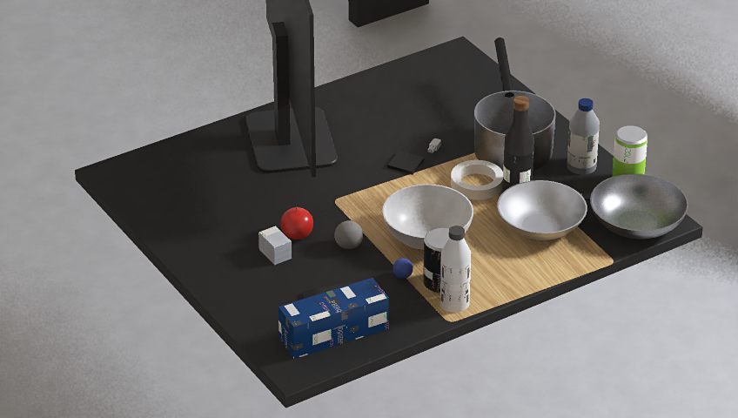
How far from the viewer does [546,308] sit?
598.2cm

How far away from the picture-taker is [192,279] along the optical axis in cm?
462.6

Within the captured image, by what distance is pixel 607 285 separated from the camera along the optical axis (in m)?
6.060

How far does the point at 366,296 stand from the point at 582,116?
2.253ft

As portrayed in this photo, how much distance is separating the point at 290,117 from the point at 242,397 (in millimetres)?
921

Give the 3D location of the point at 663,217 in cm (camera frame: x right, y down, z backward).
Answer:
(59.6, 1.7, -478.4)

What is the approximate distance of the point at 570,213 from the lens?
187.99 inches

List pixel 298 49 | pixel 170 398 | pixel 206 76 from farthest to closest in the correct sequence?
pixel 206 76 → pixel 170 398 → pixel 298 49

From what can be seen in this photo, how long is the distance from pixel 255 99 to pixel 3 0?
0.957 meters

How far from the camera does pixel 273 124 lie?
5044 millimetres

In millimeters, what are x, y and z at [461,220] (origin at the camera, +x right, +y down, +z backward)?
(186, 24, -4741)

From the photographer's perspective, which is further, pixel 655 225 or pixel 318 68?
pixel 318 68

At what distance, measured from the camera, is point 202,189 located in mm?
4871

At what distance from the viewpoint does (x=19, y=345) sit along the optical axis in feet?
19.234

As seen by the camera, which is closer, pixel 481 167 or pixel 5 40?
pixel 481 167

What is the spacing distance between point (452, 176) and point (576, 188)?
10.09 inches

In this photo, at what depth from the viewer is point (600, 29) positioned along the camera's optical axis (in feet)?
23.160
